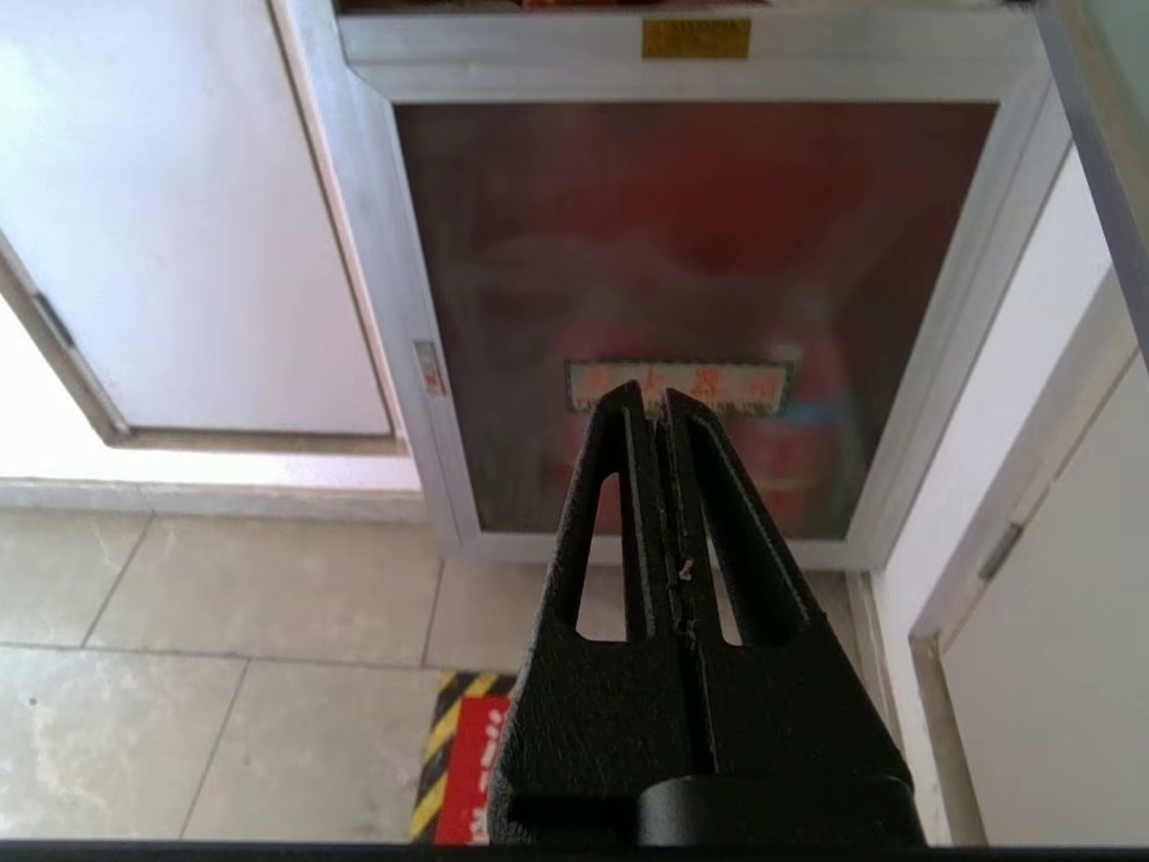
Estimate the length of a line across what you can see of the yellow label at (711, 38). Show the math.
Real size ≈ 8.9 cm
Opposite edges: (643, 38), (749, 38)
Size in pixels = 749 - 643 = 106 px
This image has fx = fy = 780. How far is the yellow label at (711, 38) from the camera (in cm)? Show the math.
Distance = focal length * real size / size in pixels = 780 * 8.9 / 106 = 65.5 cm
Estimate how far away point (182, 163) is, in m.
1.004
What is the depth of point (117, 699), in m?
1.243
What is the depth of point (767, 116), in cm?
69.8
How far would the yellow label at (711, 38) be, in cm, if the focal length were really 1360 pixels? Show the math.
Distance = focal length * real size / size in pixels = 1360 * 8.9 / 106 = 114.2 cm
